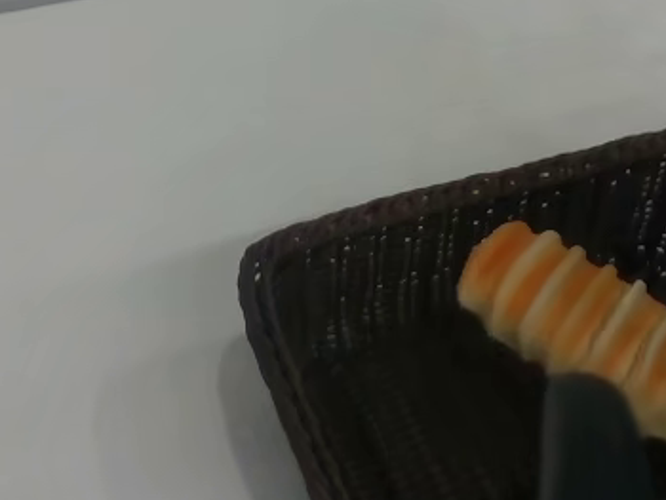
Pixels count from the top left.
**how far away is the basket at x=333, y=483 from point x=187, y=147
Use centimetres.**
28.8 centimetres

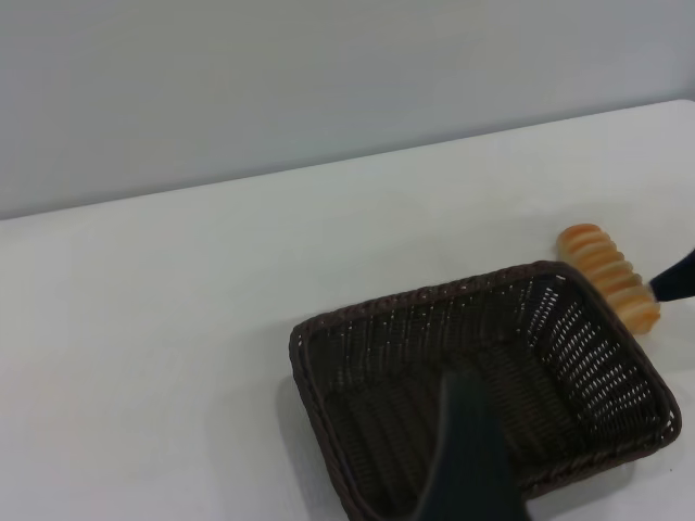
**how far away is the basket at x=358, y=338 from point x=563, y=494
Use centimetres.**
23.0 centimetres

